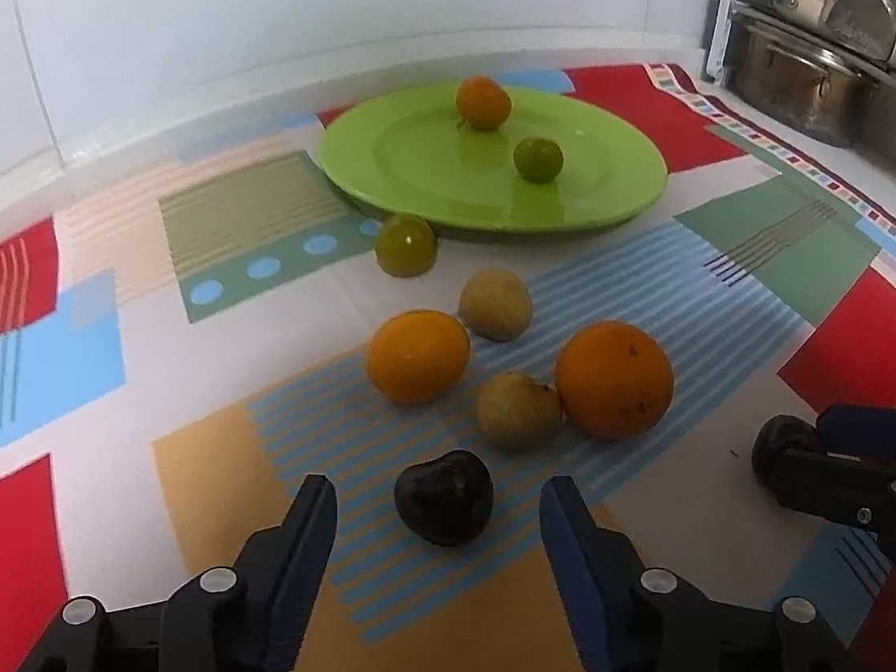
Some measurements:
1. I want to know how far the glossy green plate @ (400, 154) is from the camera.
approximately 29.8 cm
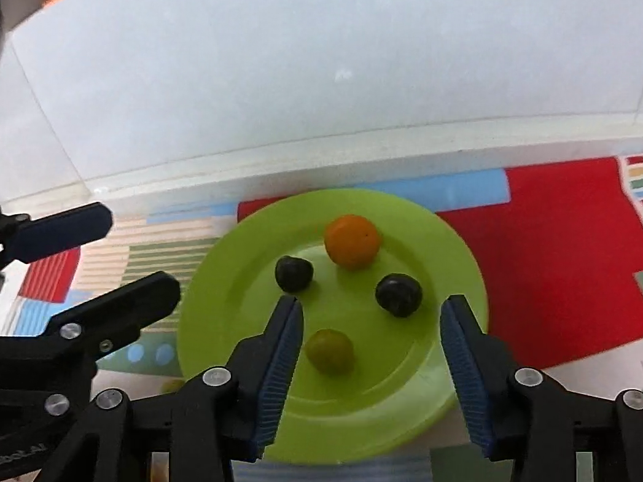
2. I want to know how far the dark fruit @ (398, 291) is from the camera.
approximately 23.9 cm
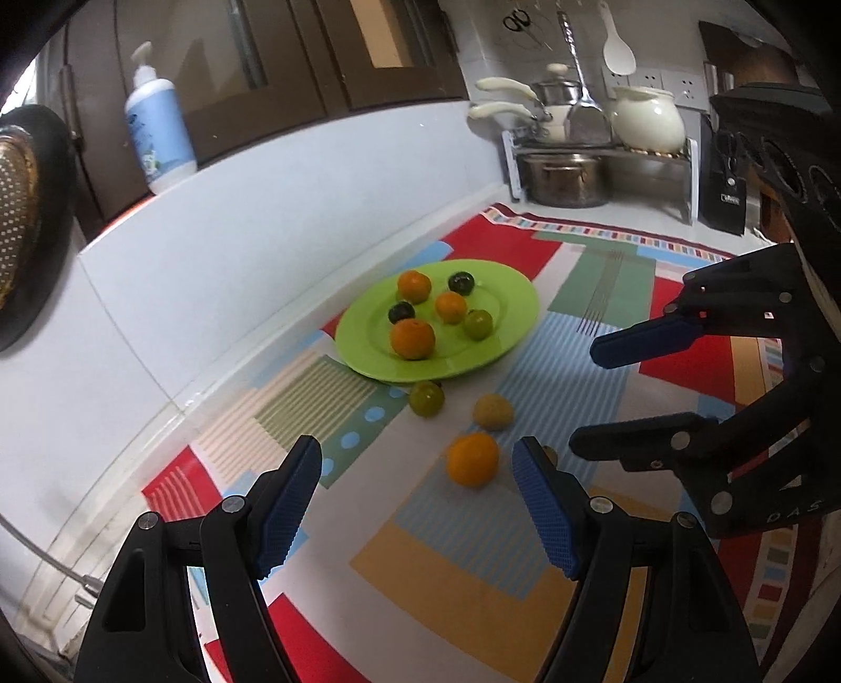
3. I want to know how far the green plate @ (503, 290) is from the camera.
approximately 34.7 cm
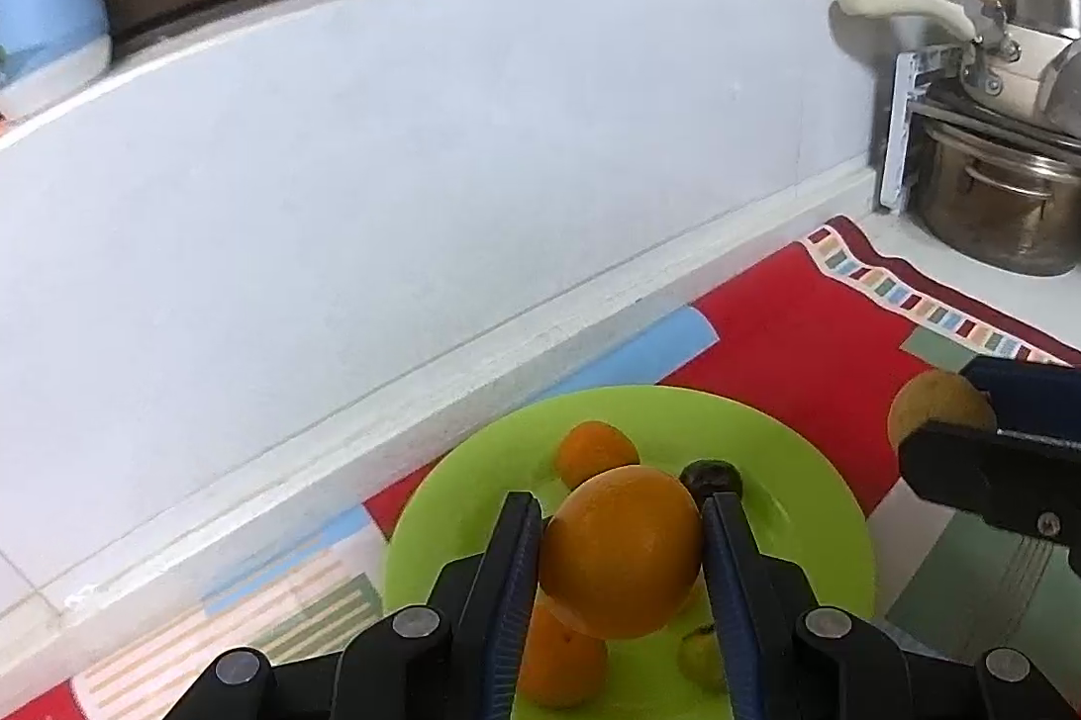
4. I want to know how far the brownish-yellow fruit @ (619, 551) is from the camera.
approximately 10.5 cm
